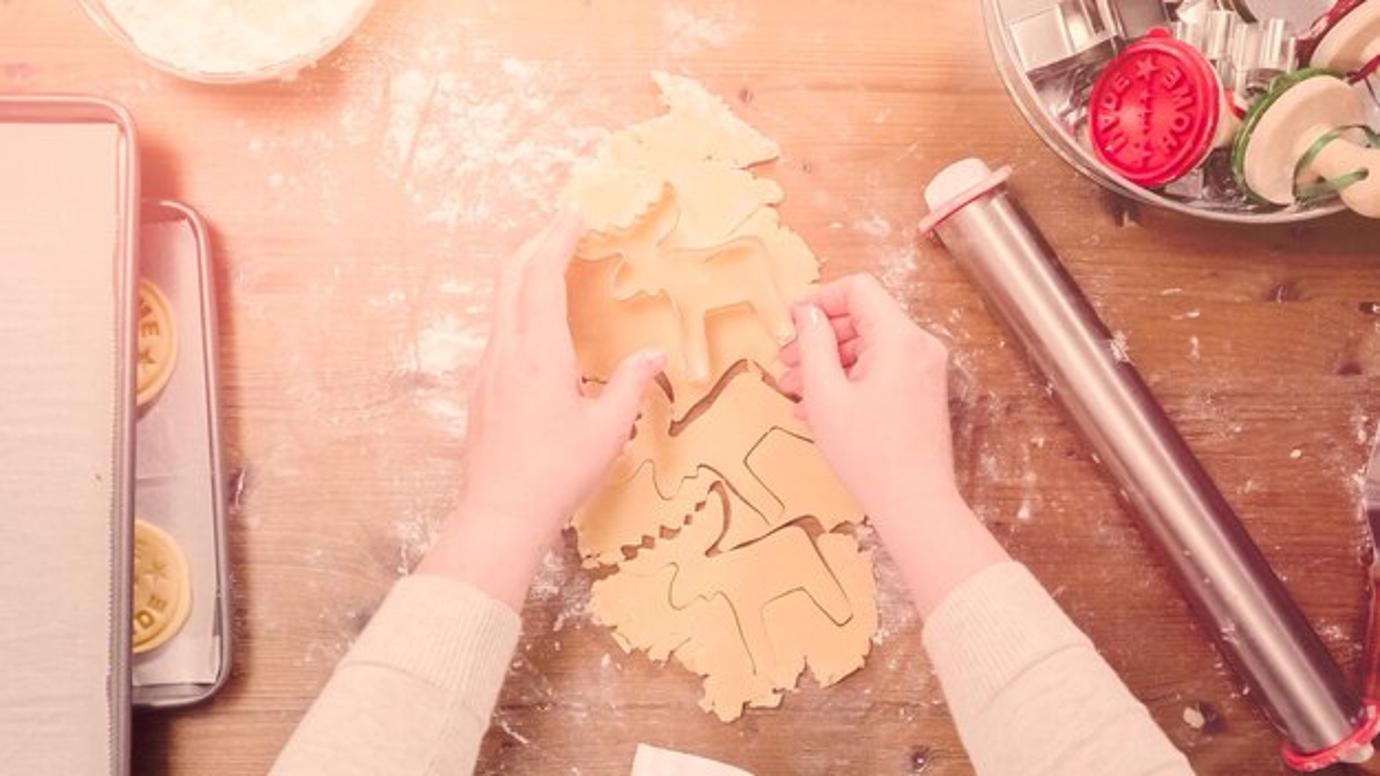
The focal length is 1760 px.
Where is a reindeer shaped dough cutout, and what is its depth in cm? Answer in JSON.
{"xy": [691, 278], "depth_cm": 109.3}
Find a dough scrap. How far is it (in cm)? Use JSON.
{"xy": [713, 417], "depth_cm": 109.6}
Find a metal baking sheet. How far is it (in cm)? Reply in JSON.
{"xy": [186, 461], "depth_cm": 106.5}
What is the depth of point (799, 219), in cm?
111.0
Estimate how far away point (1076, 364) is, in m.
1.08
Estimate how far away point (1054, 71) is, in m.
1.08
